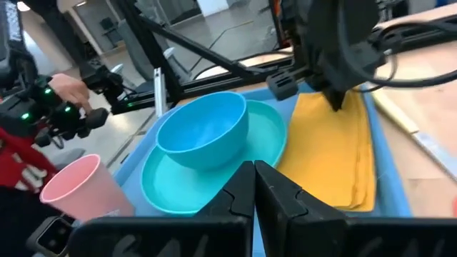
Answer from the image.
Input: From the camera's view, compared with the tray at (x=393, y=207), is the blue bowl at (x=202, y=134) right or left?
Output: Left.
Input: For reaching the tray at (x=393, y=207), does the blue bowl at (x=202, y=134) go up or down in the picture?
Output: Down.
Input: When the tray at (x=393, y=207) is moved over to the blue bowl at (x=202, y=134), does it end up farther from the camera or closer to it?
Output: Farther.
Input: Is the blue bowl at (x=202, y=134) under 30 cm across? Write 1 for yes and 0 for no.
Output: 1
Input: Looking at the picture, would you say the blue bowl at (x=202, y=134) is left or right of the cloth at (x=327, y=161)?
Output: Left.
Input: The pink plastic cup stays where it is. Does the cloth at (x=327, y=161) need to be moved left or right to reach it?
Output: Left.
